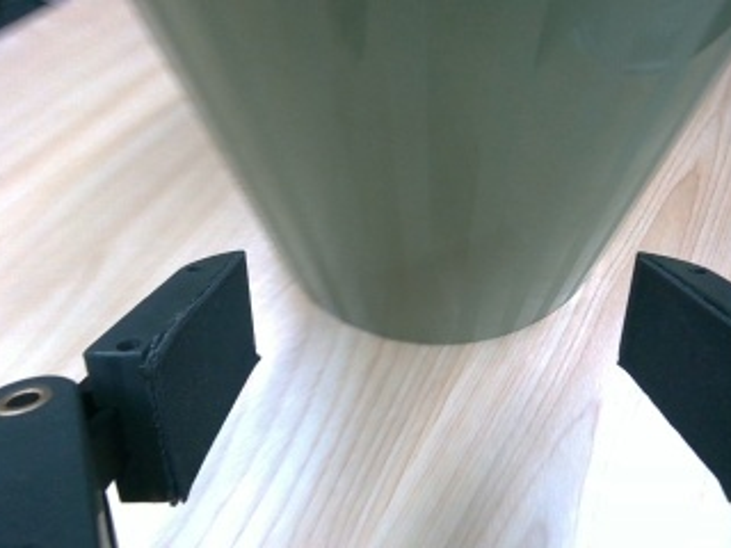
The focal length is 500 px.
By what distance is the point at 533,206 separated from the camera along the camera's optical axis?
0.431ft

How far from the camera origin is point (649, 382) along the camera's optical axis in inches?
3.66

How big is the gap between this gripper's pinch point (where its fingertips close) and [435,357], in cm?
9.1

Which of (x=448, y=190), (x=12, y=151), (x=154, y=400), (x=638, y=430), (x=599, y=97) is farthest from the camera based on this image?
(x=12, y=151)

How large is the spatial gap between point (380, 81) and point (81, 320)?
19.3 centimetres

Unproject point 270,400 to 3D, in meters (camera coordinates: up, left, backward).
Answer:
(-0.050, 0.037, -0.197)

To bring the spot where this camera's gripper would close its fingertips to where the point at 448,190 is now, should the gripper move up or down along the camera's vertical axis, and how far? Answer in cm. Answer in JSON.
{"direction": "up", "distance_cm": 2.9}

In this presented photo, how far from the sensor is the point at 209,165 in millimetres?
282

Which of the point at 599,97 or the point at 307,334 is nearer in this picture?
the point at 599,97

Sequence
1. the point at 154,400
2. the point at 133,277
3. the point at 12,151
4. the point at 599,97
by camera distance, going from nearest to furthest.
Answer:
the point at 154,400 < the point at 599,97 < the point at 133,277 < the point at 12,151

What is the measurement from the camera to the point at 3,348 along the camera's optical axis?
227 mm

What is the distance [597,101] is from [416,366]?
0.12 m

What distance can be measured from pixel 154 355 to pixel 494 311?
13.4 cm

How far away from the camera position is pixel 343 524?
16.9 centimetres

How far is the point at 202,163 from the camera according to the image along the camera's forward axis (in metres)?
0.28

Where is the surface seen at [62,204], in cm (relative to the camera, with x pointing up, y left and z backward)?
(3.7, 16.2, -27.6)

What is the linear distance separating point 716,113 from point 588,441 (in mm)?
212

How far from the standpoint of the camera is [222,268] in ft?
0.31

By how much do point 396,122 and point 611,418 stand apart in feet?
0.45

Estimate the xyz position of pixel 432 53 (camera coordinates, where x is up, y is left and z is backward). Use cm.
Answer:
(4.2, -1.3, -9.4)

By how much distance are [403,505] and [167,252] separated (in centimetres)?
16.1

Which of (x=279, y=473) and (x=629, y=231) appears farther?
(x=629, y=231)

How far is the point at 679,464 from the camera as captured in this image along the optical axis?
0.541 ft

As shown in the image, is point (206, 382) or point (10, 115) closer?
point (206, 382)

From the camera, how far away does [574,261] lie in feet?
0.56

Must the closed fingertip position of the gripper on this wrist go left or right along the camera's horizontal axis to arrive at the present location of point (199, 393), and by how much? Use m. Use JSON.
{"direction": "left", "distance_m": 0.044}

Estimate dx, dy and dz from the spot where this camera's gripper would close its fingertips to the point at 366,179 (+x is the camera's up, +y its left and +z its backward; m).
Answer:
(0.032, 0.017, -0.015)
